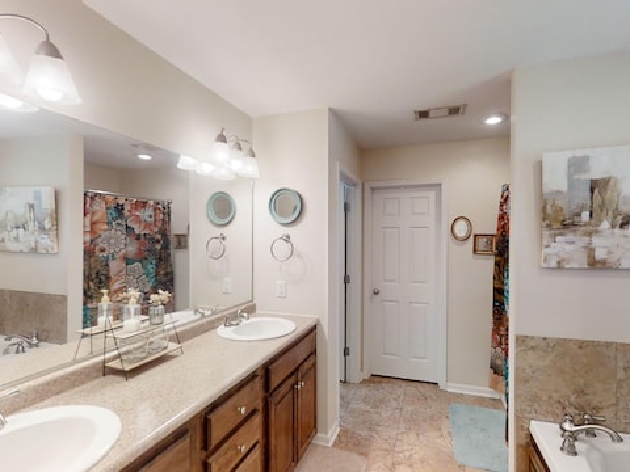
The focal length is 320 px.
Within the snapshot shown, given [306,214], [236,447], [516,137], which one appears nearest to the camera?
[236,447]

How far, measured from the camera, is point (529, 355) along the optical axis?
1667 mm

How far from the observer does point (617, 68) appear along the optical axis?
61.1 inches

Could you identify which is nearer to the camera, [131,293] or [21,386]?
[21,386]

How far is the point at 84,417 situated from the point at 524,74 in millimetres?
2471

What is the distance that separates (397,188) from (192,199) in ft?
6.55

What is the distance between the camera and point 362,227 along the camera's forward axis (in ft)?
10.9

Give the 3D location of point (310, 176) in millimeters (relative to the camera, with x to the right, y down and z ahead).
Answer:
(-25, -427, 2327)

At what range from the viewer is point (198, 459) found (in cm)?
120

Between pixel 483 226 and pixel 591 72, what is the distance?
1.52 m

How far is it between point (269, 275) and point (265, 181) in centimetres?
71

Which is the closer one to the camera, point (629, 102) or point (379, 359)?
point (629, 102)

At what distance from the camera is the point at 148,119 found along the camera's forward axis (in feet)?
5.66

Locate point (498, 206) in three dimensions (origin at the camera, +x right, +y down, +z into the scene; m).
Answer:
(1.67, -0.27, 2.85)

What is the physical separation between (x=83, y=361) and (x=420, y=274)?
2.71 meters

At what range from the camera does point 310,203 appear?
233 centimetres

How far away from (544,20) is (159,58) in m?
1.86

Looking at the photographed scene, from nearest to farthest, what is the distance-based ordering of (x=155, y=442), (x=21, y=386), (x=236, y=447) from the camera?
(x=155, y=442) → (x=21, y=386) → (x=236, y=447)

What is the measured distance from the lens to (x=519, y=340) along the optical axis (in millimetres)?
1685

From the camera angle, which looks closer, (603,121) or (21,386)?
(21,386)

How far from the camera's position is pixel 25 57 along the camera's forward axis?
1220 mm

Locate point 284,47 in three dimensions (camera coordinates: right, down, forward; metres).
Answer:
(-0.15, -0.94, 1.63)

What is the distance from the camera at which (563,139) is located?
5.33 ft
